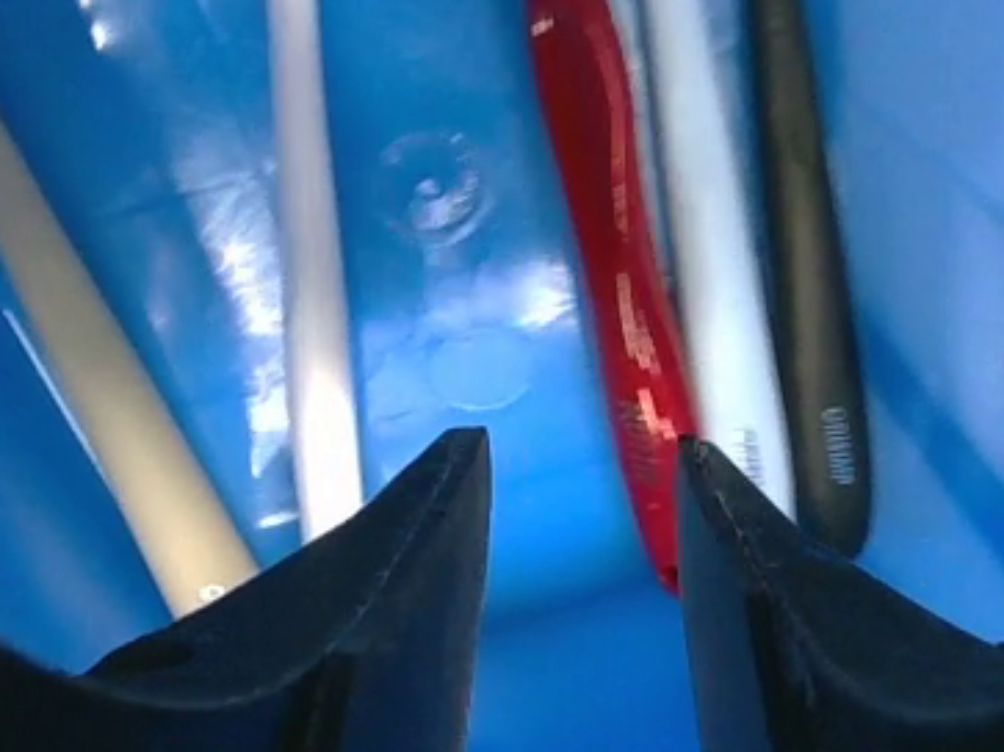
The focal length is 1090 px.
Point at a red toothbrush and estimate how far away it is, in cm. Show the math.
Location: (576, 51)
Opposite edges: (549, 129), (633, 113)
Size in pixels = sqrt((633 - 549)^2 + (129 - 113)^2) = 86 px
True size ≈ 1.2 cm
Depth = focal length * true size / size in pixels = 1090 * 1.2 / 86 = 15.2 cm
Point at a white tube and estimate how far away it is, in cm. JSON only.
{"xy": [717, 277], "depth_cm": 16.6}
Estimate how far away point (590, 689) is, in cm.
19.7
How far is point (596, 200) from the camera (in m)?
0.156
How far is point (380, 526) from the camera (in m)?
0.106
